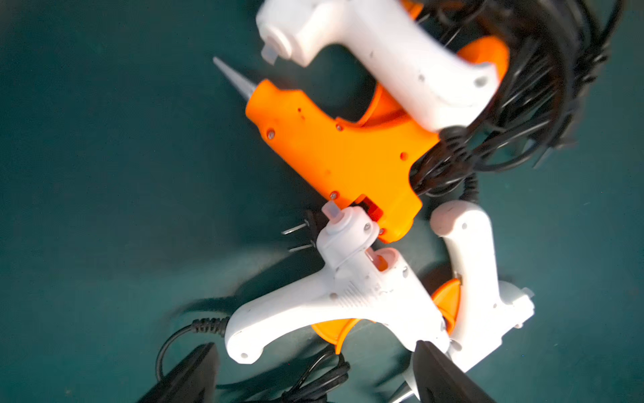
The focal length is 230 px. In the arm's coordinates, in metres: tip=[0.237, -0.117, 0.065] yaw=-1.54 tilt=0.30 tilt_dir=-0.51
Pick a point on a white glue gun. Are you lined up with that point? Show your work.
White glue gun: at (365, 284)
Going straight down, the gripper lands at: (310, 309)
Gap right in the image: about 0.027 m
Gap up in the image: about 0.014 m
Image right, in the arm's axes = (cos(yaw), sin(yaw)) = (cos(-1.54), sin(-1.54)) = (0.031, -1.000)
Image up, in the arm's axes = (-sin(yaw), cos(yaw)) = (1.000, 0.031)
Move = gap right * image right + gap up * image up = 0.027 * (0.031, -1.000) + 0.014 * (1.000, 0.031) = (0.015, -0.027) m
Target = tip + move = (0.237, -0.117) + (0.015, -0.027) = (0.252, -0.144) m
Length of the move = sqrt(0.015^2 + (-0.027)^2) = 0.031 m
Lined up (within 0.02 m)? 0.031 >= 0.02, so no
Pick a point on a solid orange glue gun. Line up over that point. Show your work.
Solid orange glue gun: at (354, 160)
Going straight down, the gripper lands at: (310, 309)
Gap right in the image: about 0.023 m
Gap up in the image: about 0.071 m
Image right, in the arm's axes = (cos(yaw), sin(yaw)) = (cos(-1.54), sin(-1.54)) = (0.031, -1.000)
Image up, in the arm's axes = (-sin(yaw), cos(yaw)) = (1.000, 0.031)
Move = gap right * image right + gap up * image up = 0.023 * (0.031, -1.000) + 0.071 * (1.000, 0.031) = (0.072, -0.021) m
Target = tip + move = (0.237, -0.117) + (0.072, -0.021) = (0.309, -0.138) m
Length of the move = sqrt(0.072^2 + (-0.021)^2) = 0.075 m
Already lined up (within 0.02 m)? 0.075 >= 0.02, so no
